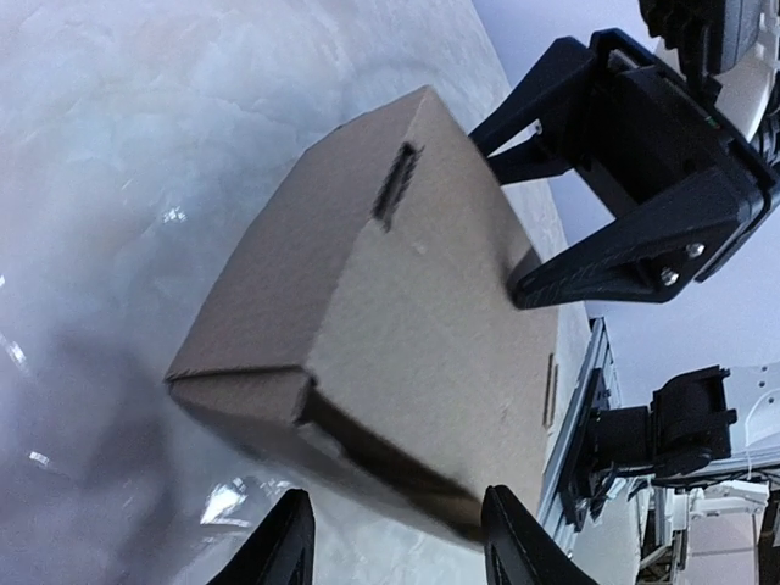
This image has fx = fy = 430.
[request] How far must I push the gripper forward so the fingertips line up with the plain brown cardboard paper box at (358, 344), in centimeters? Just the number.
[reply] 0.5
